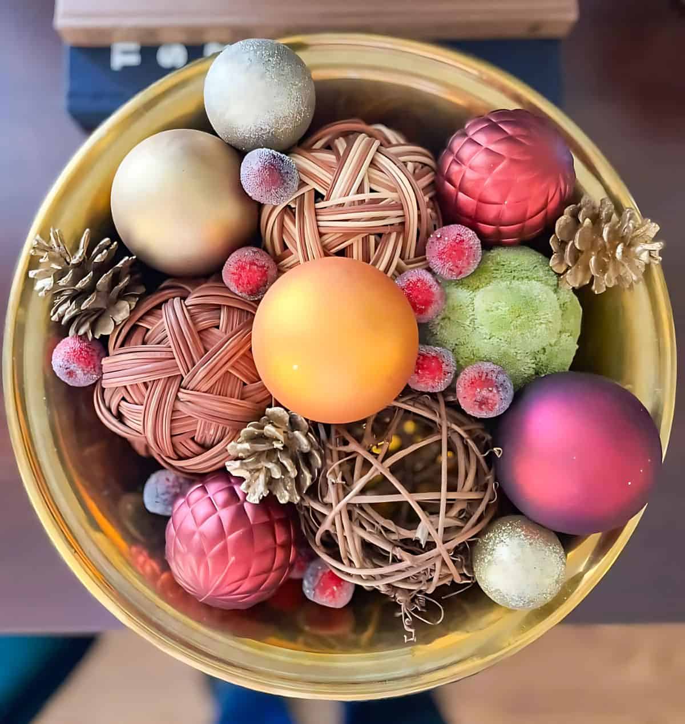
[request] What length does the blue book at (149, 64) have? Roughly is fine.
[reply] The longest measurement of the blue book at (149, 64) is around 281 mm.
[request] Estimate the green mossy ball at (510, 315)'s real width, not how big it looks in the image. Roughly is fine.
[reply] The width across the green mossy ball at (510, 315) works out to 68 mm.
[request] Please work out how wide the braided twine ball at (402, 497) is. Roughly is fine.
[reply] The braided twine ball at (402, 497) is approximately 96 mm in width.
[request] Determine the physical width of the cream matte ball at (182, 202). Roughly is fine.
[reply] The real-world width of the cream matte ball at (182, 202) is close to 70 mm.
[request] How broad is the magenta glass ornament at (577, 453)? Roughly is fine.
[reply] Side to side, the width of the magenta glass ornament at (577, 453) is about 73 mm.
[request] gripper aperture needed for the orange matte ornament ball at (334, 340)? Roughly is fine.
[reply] The width across the orange matte ornament ball at (334, 340) works out to 71 mm.
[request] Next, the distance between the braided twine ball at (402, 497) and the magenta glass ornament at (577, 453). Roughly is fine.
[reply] Taking depth into account, the braided twine ball at (402, 497) and the magenta glass ornament at (577, 453) are 81 mm apart.
